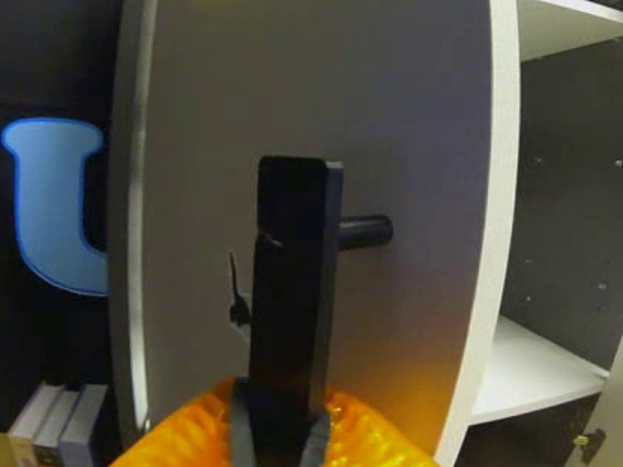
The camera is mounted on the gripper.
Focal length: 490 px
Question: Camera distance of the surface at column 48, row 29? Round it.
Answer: around 0.37 m

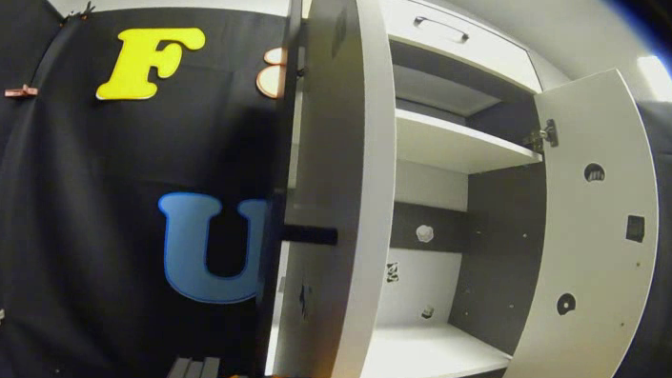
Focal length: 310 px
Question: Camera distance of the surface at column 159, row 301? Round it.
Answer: around 0.39 m

